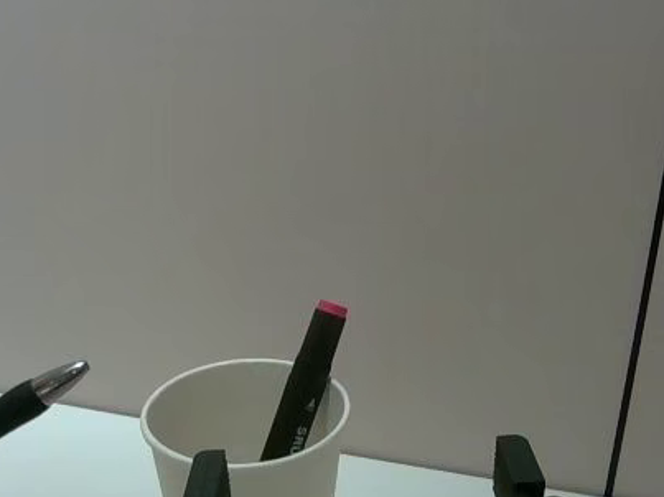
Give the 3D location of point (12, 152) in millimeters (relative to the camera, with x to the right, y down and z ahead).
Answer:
(-211, -64, 435)

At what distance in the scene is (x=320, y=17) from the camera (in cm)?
35.1

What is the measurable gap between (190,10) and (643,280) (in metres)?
0.290

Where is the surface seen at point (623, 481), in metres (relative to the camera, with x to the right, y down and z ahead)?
(0.174, 0.139, 0.375)

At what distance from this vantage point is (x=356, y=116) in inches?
14.21

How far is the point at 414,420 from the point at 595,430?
10.8 cm

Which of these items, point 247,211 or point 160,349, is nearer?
point 247,211

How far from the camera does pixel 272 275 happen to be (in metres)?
0.406

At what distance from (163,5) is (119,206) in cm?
12.8

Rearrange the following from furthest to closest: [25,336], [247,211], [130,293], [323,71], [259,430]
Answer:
[25,336]
[130,293]
[247,211]
[323,71]
[259,430]

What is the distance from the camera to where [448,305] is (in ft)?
1.237

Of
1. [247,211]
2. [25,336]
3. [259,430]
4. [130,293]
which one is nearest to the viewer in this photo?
[259,430]

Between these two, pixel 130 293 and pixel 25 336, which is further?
pixel 25 336

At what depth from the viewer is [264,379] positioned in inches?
12.35

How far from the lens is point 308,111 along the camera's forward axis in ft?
1.208

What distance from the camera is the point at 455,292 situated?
1.226ft

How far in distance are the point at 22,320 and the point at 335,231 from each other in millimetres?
254

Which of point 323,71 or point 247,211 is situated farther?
point 247,211

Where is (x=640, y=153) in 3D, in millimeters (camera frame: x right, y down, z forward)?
(155, -48, 323)

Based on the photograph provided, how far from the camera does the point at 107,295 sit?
44.9cm

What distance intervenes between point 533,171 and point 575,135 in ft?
0.091

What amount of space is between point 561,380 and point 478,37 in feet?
0.646

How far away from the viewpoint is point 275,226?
39.6cm
